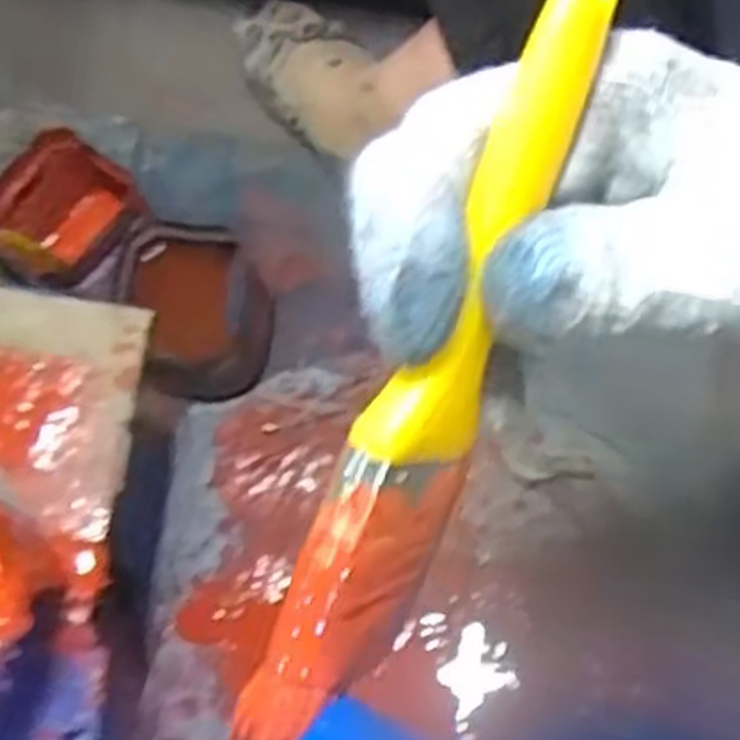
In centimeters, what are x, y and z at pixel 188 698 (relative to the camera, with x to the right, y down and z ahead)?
(-10.5, 19.2, 67.3)

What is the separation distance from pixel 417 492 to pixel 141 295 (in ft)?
1.69

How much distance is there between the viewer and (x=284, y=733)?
23.8cm

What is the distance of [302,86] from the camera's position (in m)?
0.74

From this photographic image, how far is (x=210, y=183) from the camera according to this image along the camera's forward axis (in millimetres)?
779

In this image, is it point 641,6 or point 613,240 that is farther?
point 641,6

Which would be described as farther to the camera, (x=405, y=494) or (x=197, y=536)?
(x=197, y=536)

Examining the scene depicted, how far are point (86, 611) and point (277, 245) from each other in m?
0.35

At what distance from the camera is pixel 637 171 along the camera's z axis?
0.23 meters

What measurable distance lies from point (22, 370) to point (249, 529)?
237mm

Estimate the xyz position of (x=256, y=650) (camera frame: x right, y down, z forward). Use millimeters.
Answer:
(-68, 169, 691)

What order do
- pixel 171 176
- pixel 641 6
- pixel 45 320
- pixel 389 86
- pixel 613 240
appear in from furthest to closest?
pixel 171 176 → pixel 389 86 → pixel 45 320 → pixel 641 6 → pixel 613 240

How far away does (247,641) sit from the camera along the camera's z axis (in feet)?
2.26

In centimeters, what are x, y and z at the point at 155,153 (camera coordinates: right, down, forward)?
(-15.1, -15.3, 80.5)

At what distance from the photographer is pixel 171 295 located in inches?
28.18

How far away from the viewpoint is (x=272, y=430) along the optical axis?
0.71 meters

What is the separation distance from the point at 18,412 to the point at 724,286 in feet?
1.17

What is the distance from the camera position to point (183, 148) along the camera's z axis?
2.643 feet

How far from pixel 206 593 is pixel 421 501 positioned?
48.7cm

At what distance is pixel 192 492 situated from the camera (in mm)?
714

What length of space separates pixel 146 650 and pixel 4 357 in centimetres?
24.7

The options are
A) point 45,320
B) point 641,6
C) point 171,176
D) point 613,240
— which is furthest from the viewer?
point 171,176
